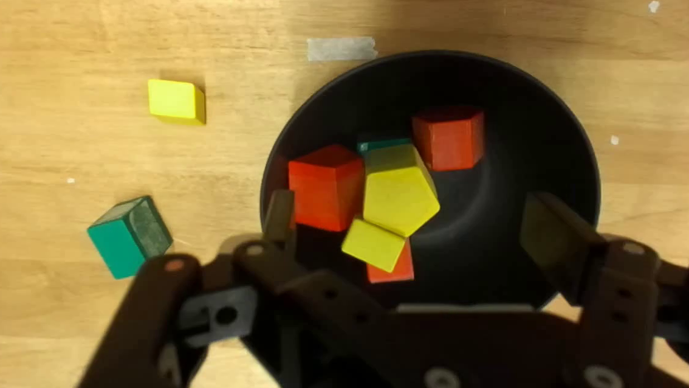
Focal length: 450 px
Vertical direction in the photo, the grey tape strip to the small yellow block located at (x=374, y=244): down.
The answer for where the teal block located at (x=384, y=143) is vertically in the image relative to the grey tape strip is down.
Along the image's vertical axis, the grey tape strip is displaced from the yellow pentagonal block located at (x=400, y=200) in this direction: up.
